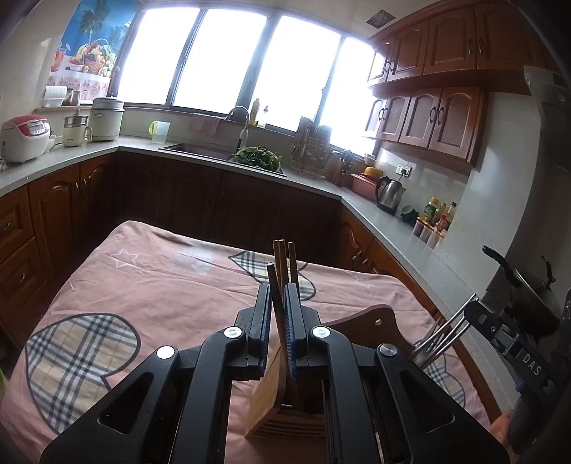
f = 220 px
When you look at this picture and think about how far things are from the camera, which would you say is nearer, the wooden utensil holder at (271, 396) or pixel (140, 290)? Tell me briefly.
the wooden utensil holder at (271, 396)
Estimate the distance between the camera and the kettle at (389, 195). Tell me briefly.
131.4 centimeters or so.
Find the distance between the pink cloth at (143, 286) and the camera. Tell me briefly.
Around 31.7 centimeters.
